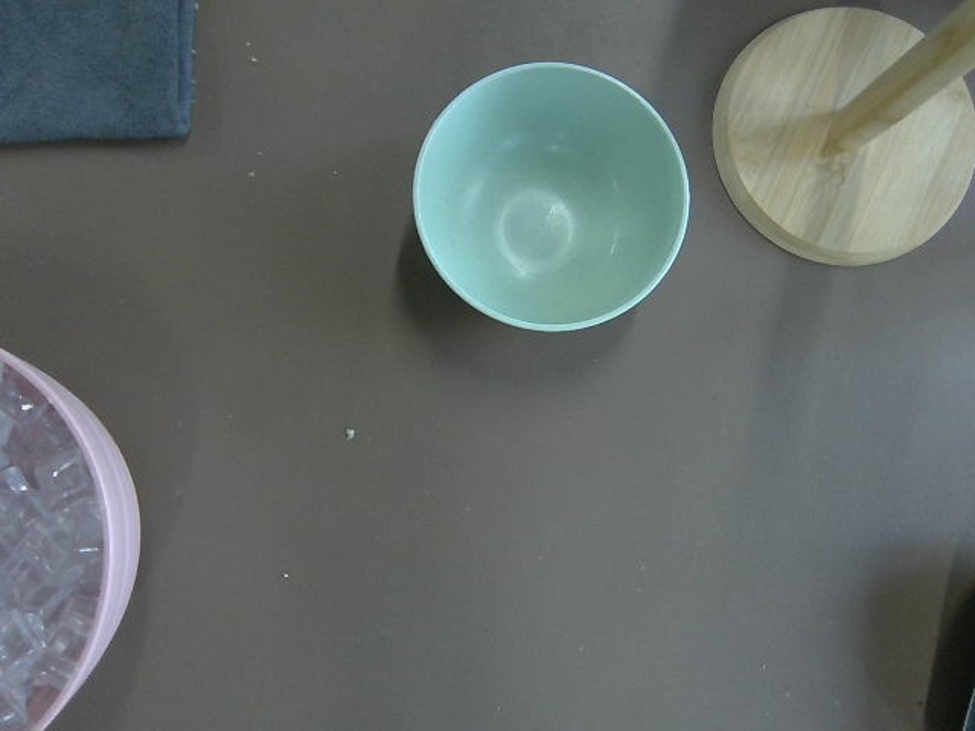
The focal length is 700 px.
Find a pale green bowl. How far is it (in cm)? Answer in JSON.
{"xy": [553, 197], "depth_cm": 38.8}
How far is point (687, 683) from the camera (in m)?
0.377
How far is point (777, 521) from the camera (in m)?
0.386
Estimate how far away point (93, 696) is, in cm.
36.9
